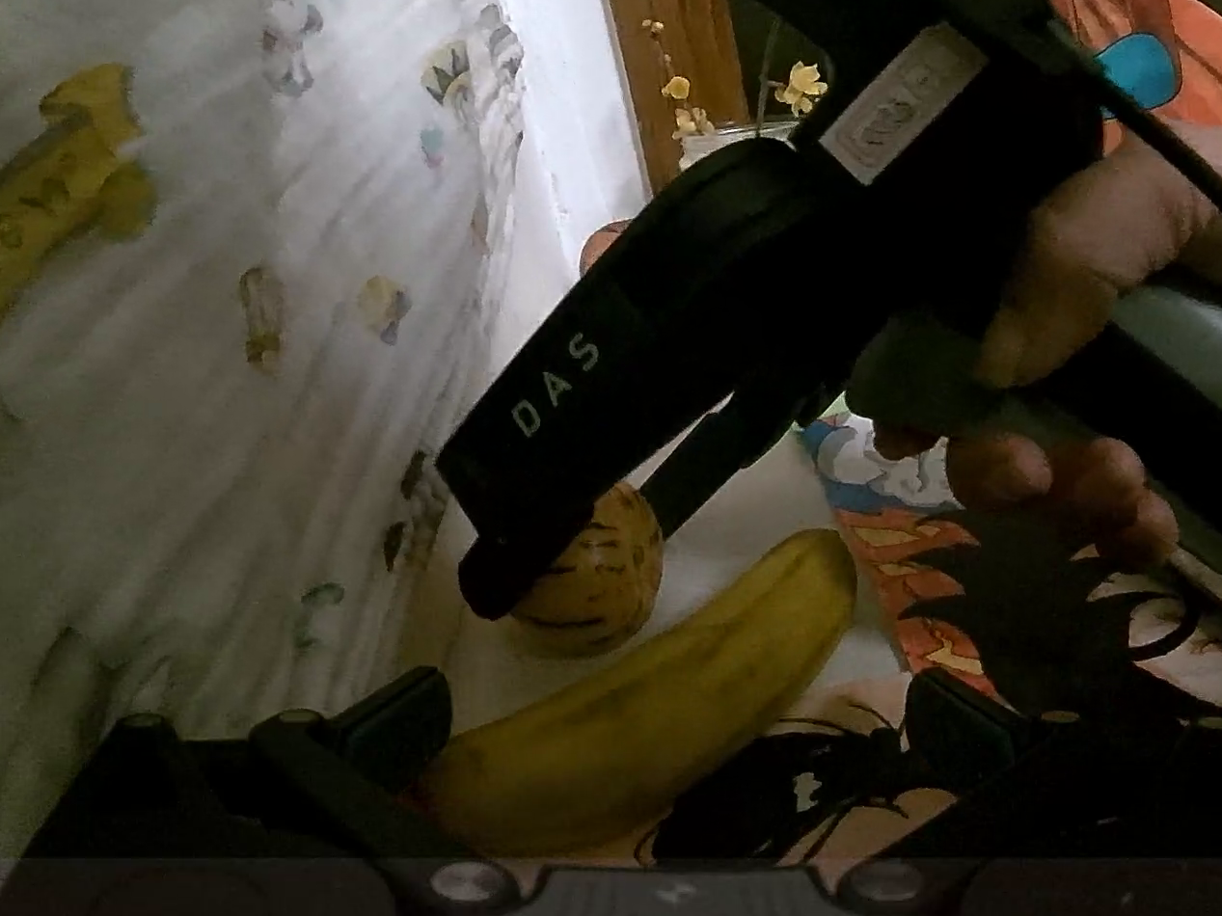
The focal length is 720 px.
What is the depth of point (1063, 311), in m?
0.10
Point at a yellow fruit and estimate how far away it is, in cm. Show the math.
Location: (593, 600)
Opposite edges: (549, 654), (655, 519)
Apparent span = √((655 - 549)² + (654 - 519)²) = 172 px
Physical span ≈ 4.7 cm
Depth = focal length × physical span / apparent span = 720 × 4.7 / 172 = 19.7 cm
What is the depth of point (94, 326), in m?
0.06
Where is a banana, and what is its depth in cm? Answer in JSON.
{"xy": [587, 766], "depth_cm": 14.1}
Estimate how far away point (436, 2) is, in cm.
17.3
